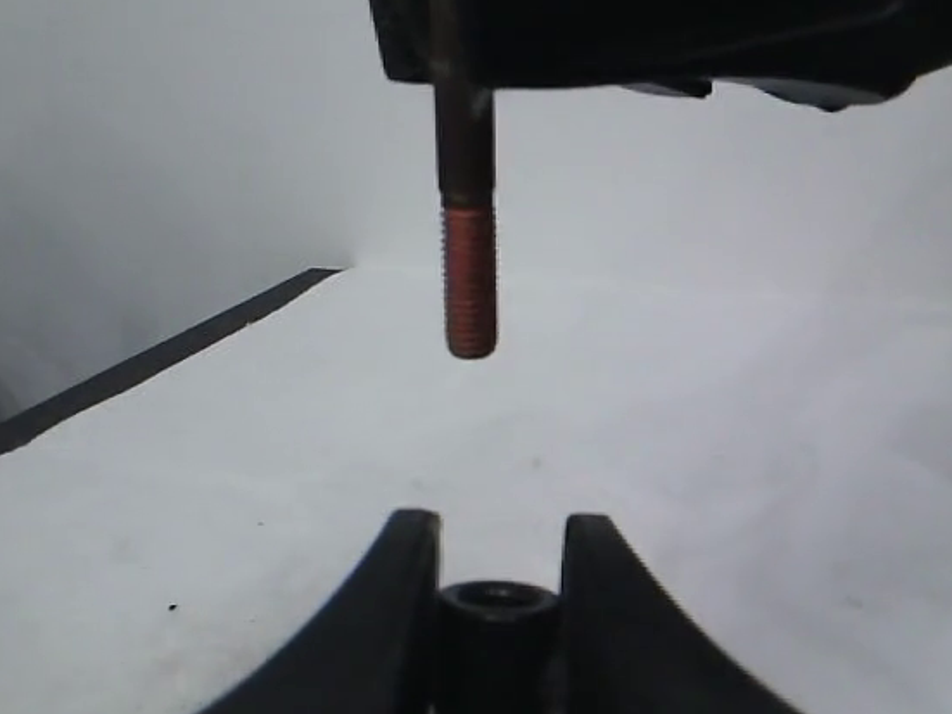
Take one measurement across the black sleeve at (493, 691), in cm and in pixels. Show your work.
Physical span ≈ 1.6 cm
Opposite edges: (436, 689), (559, 695)
Span in the image = √((559 − 436)² + (695 − 689)²) = 123 px
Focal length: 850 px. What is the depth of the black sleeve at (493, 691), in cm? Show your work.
Distance = focal length × physical span / span in the image = 850 × 1.6 / 123 = 11.1 cm
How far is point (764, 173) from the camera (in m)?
0.682
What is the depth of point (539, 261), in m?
0.803
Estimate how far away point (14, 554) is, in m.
0.459
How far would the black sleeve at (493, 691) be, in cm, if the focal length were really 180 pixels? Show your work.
Distance = focal length × physical span / span in the image = 180 × 1.6 / 123 = 2.3 cm
